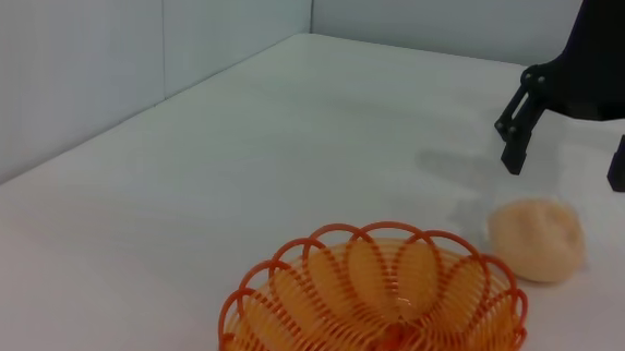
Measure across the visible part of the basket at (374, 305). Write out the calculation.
True size ≈ 15.7 cm
Edge pixels: (231, 293), (525, 293)
Apparent size = 525 - 231 = 294 px
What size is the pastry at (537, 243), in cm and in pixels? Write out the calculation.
True size ≈ 5.5 cm
Edge pixels: (537, 198), (537, 282)
Apparent size = 282 - 198 = 84 px
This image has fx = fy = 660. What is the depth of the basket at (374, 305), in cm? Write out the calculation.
Depth = focal length × true size / apparent size = 660 × 15.7 / 294 = 35.2 cm
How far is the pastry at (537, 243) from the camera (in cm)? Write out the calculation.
Depth = focal length × true size / apparent size = 660 × 5.5 / 84 = 43.2 cm
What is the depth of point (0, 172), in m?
0.543
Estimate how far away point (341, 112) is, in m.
0.724
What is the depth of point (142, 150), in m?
0.613
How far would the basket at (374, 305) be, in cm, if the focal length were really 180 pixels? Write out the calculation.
Depth = focal length × true size / apparent size = 180 × 15.7 / 294 = 9.6 cm
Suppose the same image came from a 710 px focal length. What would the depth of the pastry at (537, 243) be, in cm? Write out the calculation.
Depth = focal length × true size / apparent size = 710 × 5.5 / 84 = 46.5 cm
